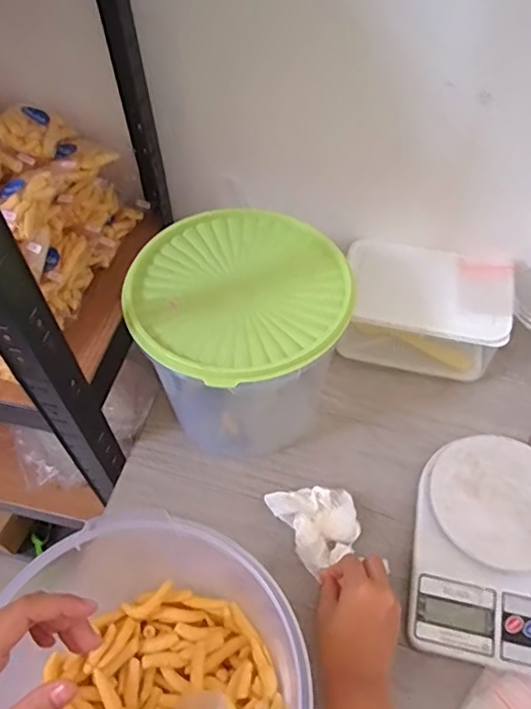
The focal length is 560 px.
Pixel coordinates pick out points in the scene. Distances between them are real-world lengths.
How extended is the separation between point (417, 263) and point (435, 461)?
0.773 ft

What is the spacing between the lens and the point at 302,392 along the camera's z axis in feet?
2.15

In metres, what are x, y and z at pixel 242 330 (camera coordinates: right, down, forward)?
(-0.020, -0.021, 0.495)

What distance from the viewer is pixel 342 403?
65.6 cm

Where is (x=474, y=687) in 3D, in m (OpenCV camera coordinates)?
(0.177, 0.282, 0.477)

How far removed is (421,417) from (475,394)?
0.260ft

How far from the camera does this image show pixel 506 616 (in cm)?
50.0

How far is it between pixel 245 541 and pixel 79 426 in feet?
0.69

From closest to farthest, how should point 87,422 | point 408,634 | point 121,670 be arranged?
point 121,670 < point 408,634 < point 87,422

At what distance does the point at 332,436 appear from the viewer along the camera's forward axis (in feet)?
2.07

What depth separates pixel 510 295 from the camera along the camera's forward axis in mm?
622

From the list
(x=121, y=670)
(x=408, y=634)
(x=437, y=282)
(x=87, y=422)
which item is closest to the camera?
(x=121, y=670)

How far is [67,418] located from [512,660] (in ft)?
1.53

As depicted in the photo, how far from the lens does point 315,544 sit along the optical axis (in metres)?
0.54

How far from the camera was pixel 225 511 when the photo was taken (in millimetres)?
581

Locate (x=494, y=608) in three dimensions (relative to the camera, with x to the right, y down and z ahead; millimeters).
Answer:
(205, 227, 504)

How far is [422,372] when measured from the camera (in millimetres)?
694

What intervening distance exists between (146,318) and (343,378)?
27.7 centimetres

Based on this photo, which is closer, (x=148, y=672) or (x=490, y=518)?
(x=148, y=672)

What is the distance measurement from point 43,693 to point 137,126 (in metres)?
0.55

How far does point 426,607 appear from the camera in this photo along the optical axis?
1.668 feet

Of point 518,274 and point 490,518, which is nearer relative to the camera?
point 490,518

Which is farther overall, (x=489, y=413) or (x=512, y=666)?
(x=489, y=413)
